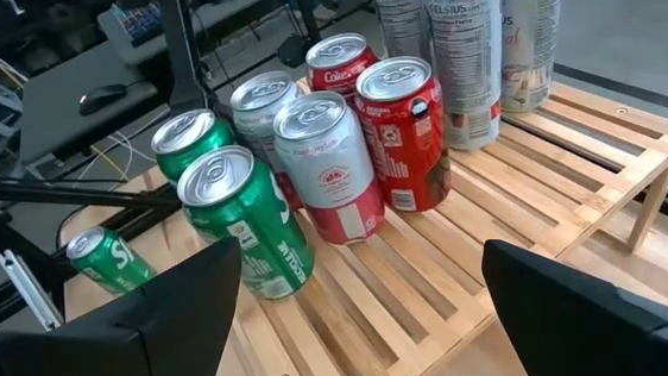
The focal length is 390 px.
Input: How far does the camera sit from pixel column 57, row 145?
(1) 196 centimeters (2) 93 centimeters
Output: (2)
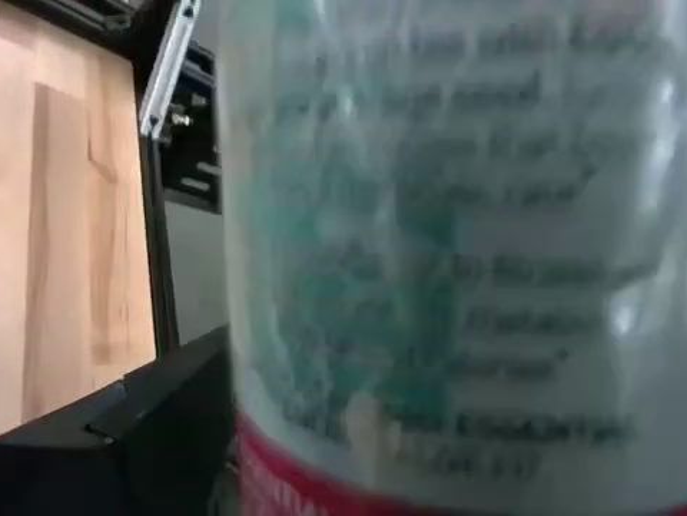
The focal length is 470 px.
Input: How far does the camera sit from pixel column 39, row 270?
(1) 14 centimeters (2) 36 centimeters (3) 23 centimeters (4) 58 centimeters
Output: (2)
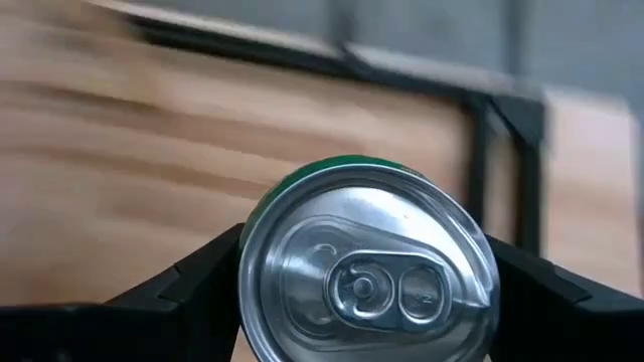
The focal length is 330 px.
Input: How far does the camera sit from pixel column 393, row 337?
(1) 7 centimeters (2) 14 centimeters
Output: (1)
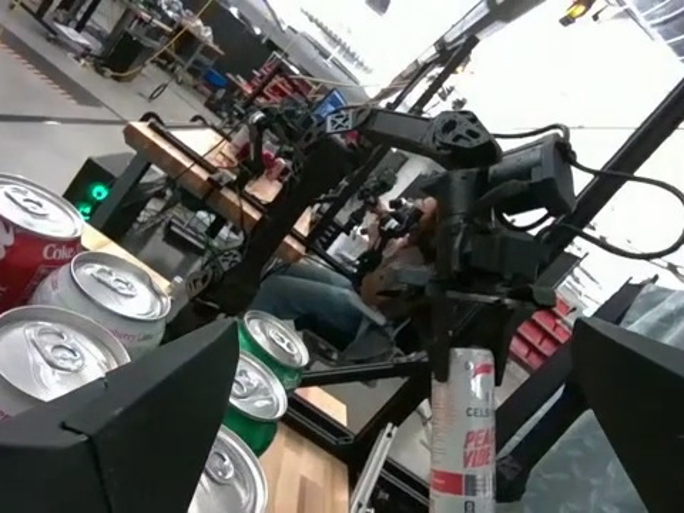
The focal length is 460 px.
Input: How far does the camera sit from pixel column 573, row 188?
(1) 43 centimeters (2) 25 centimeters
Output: (1)
